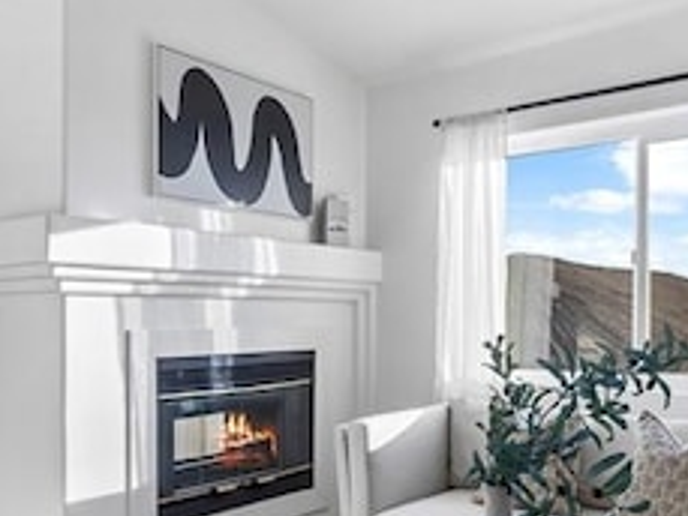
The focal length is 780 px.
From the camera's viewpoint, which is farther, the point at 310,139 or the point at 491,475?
the point at 310,139

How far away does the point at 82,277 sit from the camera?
270cm

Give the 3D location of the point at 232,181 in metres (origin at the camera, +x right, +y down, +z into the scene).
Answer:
(-0.46, -0.30, 3.38)

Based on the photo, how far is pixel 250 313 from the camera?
3.34 m

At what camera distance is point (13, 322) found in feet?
9.37

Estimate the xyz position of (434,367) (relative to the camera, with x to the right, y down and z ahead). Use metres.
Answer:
(0.45, 0.55, 3.73)

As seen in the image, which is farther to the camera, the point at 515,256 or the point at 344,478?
the point at 515,256

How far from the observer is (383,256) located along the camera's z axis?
13.0 feet

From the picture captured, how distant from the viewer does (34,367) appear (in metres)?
2.75

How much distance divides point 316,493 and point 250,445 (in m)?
0.51

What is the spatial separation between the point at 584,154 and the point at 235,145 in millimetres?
1525

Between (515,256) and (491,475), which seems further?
(515,256)

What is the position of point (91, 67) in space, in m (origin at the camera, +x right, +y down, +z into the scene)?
(-0.88, -0.65, 2.88)

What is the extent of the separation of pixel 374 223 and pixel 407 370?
79 centimetres

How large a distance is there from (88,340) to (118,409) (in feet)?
0.92

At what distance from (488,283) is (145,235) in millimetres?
1521

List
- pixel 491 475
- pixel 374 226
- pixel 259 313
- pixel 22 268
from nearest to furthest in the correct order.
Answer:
1. pixel 491 475
2. pixel 22 268
3. pixel 259 313
4. pixel 374 226

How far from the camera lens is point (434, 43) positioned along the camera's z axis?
12.2 feet

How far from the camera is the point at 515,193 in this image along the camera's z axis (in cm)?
366

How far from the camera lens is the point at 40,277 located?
8.87 feet

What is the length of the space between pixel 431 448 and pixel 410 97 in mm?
1809

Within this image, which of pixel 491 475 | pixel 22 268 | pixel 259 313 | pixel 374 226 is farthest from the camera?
pixel 374 226

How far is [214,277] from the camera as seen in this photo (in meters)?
3.13
